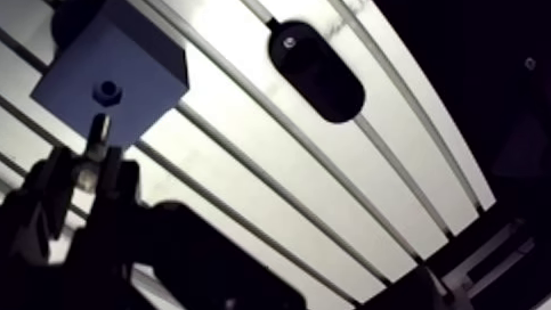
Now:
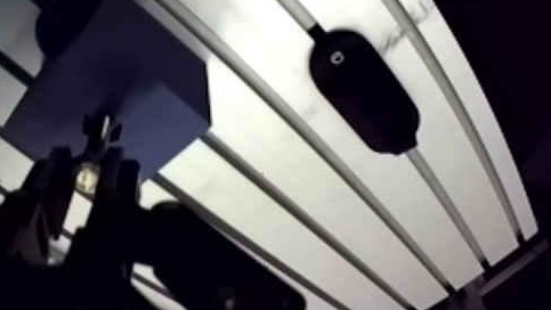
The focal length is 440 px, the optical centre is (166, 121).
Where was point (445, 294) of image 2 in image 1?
[414, 264]
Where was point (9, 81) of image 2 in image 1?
[27, 70]
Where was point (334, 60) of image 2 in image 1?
[287, 45]
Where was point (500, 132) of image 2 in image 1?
[442, 106]
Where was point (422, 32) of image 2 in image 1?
[361, 20]
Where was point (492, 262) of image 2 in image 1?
[455, 232]
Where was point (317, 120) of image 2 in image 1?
[278, 96]
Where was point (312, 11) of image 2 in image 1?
[268, 8]
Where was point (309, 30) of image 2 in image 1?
[267, 22]
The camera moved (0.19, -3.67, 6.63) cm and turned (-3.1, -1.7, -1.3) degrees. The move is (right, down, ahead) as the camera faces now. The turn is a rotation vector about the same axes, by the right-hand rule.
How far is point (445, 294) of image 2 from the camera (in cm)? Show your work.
In image 1: (414, 264)
Lens distortion: too large to triangulate
Depth by eye ≈ 39.4 cm
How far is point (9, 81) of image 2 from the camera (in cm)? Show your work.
In image 1: (27, 70)
Lens distortion: too large to triangulate
Depth by eye ≈ 27.6 cm
